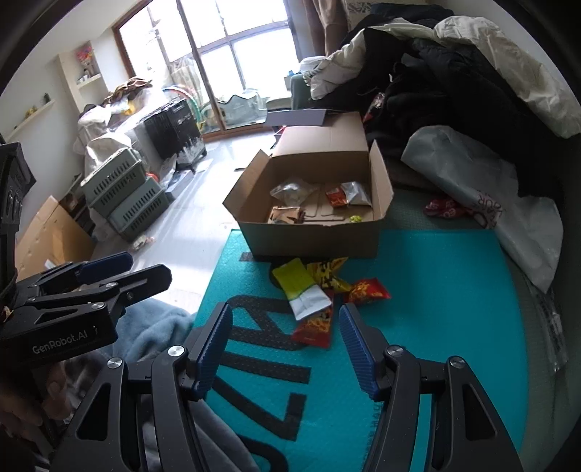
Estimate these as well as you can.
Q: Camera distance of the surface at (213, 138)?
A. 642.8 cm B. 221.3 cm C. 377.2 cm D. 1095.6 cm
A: B
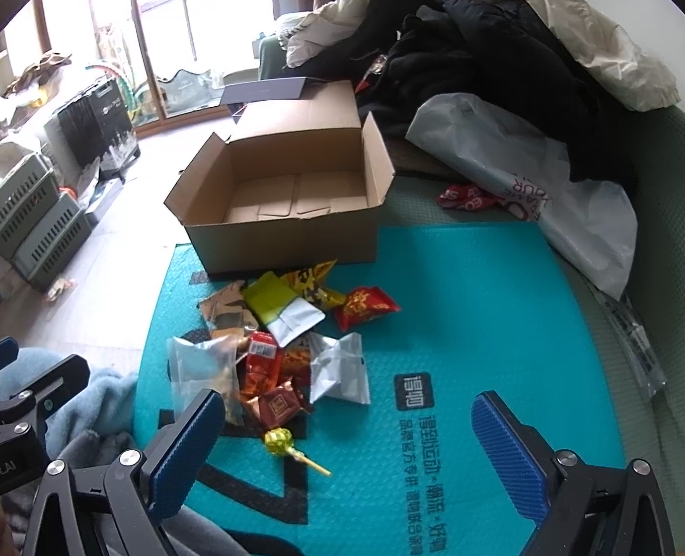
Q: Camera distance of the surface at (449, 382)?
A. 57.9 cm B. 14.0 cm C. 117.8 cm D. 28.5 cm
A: D
